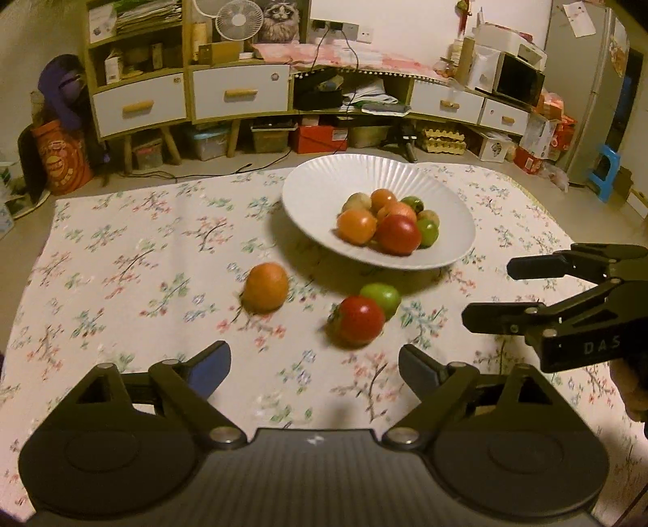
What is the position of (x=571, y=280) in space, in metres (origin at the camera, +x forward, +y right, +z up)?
(0.294, 0.344, -0.004)

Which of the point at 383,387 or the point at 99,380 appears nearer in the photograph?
the point at 99,380

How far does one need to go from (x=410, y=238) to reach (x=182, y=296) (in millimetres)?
205

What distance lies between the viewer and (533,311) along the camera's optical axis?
11.8 cm

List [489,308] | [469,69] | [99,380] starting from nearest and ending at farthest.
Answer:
[99,380] → [489,308] → [469,69]

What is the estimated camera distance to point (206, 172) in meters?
1.05

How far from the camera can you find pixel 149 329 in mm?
218

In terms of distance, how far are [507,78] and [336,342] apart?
169.4cm

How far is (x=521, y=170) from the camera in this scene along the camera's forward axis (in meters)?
1.48

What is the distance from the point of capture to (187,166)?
42.74 inches

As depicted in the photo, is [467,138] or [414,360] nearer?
[414,360]

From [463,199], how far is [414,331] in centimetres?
26.4

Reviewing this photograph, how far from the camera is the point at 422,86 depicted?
1086 mm

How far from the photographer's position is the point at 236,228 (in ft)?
1.02

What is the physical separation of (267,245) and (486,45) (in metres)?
1.68

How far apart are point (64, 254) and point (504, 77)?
1.81 meters

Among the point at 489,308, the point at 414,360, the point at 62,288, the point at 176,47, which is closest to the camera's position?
the point at 414,360

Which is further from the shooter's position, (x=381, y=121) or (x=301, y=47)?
(x=381, y=121)

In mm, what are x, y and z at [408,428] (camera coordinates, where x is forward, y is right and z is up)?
(60, 21, -34)

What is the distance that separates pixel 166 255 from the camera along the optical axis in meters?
0.27

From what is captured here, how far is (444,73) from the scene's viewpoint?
1.17 m

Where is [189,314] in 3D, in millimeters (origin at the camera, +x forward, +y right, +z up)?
(232, -103, -30)

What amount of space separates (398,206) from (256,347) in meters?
0.19
